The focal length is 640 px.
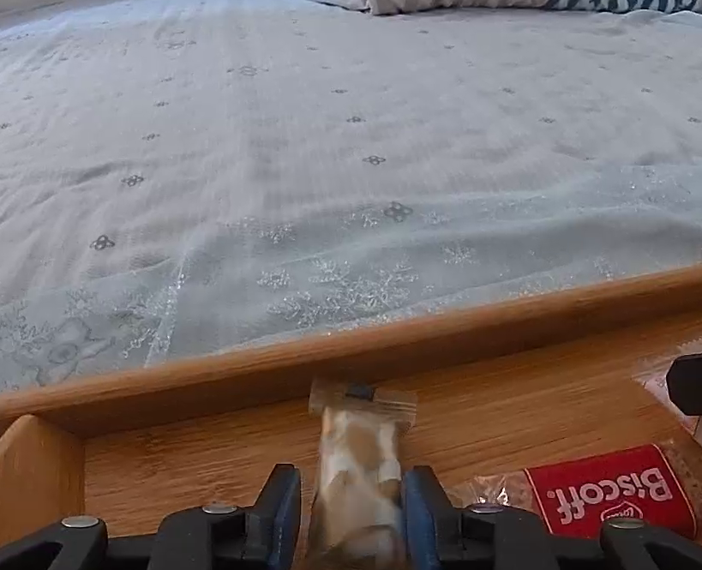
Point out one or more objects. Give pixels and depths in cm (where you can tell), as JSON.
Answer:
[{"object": "bed", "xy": [275, 146], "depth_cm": 41.6}, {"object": "clear-wrapped tan-and-white snack", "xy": [357, 480]}]

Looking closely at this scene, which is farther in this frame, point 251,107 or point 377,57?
point 377,57

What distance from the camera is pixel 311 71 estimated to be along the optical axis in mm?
584

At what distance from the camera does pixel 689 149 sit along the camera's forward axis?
439mm

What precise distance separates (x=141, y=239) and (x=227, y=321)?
92 mm

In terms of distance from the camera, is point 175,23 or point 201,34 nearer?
point 201,34

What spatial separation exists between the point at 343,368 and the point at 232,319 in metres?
0.07

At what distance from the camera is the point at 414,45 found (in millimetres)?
688

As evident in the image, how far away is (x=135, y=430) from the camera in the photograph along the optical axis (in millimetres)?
197

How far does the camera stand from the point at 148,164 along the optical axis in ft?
1.32

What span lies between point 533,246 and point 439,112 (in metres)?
0.22

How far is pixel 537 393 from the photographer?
8.30 inches

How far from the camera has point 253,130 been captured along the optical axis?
1.449 feet

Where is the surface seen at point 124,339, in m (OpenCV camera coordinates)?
(-0.090, 0.021, 0.243)

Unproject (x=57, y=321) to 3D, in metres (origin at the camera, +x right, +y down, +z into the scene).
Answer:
(-0.124, 0.014, 0.252)

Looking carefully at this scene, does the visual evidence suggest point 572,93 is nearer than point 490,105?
No

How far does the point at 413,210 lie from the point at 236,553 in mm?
249

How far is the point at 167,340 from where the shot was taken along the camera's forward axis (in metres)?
0.24
